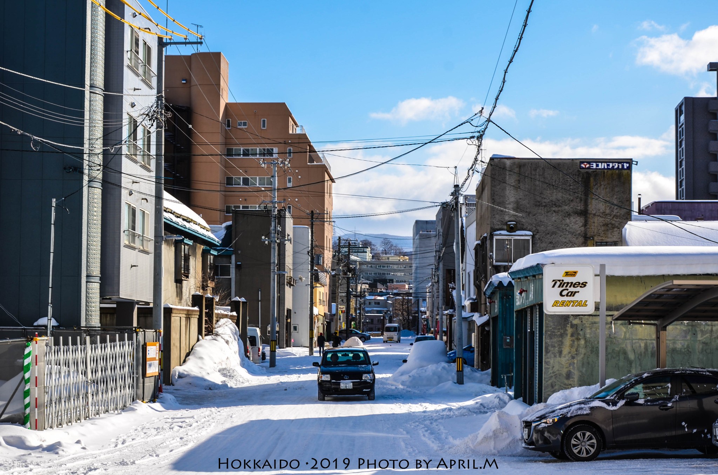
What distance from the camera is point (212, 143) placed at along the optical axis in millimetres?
76812

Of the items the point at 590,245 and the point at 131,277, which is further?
the point at 590,245

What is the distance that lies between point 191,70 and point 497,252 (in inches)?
1954

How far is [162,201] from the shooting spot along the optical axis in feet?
74.1

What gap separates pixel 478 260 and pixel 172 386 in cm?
2111

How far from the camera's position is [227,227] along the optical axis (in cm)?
6209

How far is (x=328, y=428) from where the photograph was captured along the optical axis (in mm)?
15703

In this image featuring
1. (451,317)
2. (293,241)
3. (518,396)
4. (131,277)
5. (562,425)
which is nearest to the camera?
(562,425)

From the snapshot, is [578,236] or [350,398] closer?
[350,398]

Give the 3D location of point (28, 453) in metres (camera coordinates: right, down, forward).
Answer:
(-5.76, 3.78, 12.51)

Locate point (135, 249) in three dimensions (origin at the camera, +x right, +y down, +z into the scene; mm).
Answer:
(-9014, 489, 28953)

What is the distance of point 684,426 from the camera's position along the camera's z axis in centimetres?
1202

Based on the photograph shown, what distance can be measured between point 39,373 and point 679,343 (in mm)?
16076

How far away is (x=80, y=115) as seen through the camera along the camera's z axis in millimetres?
25500

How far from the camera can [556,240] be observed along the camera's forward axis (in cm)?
3675

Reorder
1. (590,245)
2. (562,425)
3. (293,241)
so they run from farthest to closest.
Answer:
(293,241), (590,245), (562,425)

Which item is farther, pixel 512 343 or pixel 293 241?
pixel 293 241

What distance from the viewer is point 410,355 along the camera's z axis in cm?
3472

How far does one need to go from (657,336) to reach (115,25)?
22.2 meters

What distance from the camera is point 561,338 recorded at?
19.7 meters

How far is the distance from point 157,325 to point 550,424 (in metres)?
13.6

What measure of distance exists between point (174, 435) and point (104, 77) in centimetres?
1710

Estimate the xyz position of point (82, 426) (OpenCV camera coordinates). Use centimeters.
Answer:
(-582, 398, 1507)
